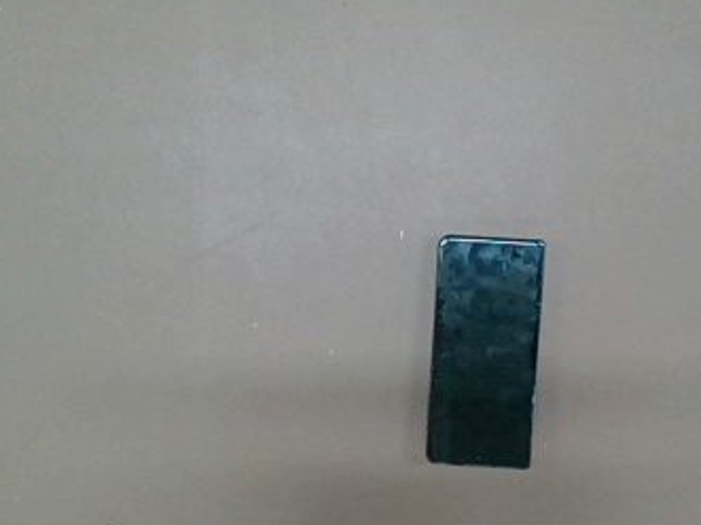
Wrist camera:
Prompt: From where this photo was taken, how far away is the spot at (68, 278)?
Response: The camera sees the spot at (68, 278) at a depth of 573 millimetres.

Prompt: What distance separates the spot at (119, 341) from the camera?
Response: The camera's distance to the spot at (119, 341) comes out to 571 millimetres.

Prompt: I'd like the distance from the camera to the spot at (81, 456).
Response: The image puts the spot at (81, 456) at a depth of 574 millimetres.

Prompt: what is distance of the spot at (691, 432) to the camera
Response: The distance between the lens and the spot at (691, 432) is 551 millimetres.

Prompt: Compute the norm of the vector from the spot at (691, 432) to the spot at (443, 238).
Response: A straight line from the spot at (691, 432) to the spot at (443, 238) would be 220 millimetres long.

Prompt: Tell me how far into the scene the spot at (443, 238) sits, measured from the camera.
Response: From the lens, the spot at (443, 238) is about 558 millimetres away.

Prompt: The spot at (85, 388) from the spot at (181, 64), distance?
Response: The spot at (85, 388) and the spot at (181, 64) sit about 231 millimetres from each other.

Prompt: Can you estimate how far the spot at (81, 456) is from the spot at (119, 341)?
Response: Between the spot at (119, 341) and the spot at (81, 456), the distance is 85 millimetres.

